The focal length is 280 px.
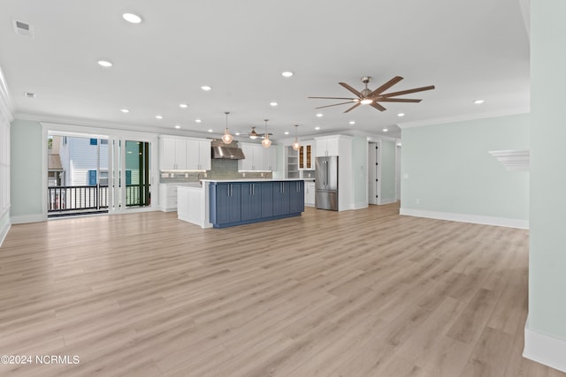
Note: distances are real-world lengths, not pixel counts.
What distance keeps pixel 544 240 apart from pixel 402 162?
267 inches

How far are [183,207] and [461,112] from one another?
7.12 metres

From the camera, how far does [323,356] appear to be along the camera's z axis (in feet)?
5.91

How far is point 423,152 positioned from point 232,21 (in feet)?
21.9

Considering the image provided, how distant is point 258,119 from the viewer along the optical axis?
24.5 feet

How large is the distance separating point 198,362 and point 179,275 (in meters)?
1.67

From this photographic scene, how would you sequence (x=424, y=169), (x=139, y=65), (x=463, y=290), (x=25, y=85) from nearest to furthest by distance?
(x=463, y=290)
(x=139, y=65)
(x=25, y=85)
(x=424, y=169)

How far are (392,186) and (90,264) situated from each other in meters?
10.4

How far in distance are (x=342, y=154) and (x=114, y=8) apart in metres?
7.53

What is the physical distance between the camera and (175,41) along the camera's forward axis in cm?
309

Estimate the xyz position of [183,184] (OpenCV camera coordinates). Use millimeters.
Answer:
(-3096, -110, 8727)

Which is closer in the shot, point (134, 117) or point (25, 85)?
point (25, 85)

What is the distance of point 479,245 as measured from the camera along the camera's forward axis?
15.5 ft

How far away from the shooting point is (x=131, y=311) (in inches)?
94.2

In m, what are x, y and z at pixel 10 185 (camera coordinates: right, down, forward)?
(-6.30, -0.06, 6.48)

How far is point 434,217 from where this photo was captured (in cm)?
750

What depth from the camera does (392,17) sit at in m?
2.61

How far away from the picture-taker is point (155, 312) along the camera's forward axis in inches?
93.2

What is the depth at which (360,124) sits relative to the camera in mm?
8297

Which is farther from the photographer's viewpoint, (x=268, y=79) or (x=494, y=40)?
(x=268, y=79)

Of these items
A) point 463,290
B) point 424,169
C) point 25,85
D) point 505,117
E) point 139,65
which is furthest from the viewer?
point 424,169

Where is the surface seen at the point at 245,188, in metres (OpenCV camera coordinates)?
(-0.88, 0.00, 6.58)

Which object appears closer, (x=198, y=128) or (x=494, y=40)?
(x=494, y=40)
